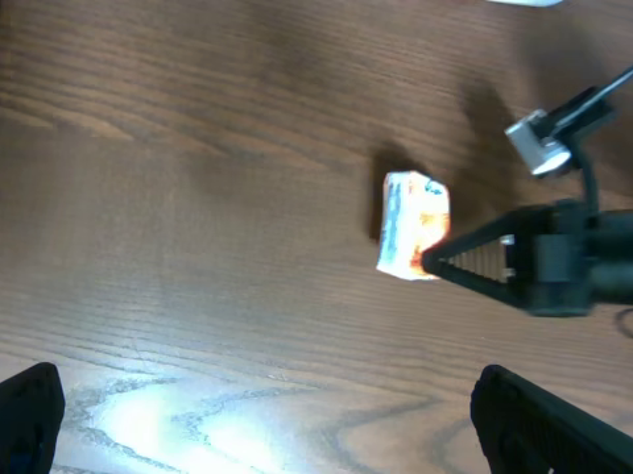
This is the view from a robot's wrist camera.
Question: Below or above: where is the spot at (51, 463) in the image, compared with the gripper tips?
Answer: The spot at (51, 463) appears below the gripper tips in the image.

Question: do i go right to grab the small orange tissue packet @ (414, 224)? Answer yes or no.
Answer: Yes.

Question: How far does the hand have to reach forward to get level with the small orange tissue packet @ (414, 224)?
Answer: About 22.3 cm along the axis.

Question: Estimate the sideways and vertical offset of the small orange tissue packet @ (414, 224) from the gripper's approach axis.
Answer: You'd move 11.1 cm right and 6.1 cm down.

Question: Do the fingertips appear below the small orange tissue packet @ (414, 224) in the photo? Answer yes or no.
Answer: Yes.

